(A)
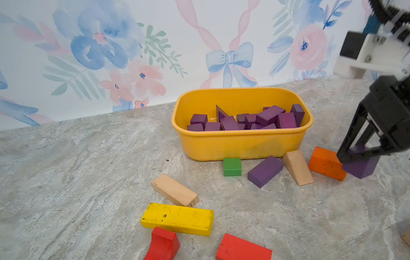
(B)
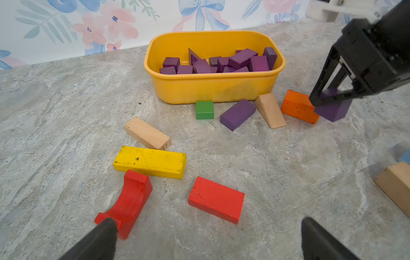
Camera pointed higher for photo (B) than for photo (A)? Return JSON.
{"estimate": "no"}
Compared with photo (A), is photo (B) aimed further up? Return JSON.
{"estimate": "no"}
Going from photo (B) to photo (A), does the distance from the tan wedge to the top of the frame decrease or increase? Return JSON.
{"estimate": "increase"}
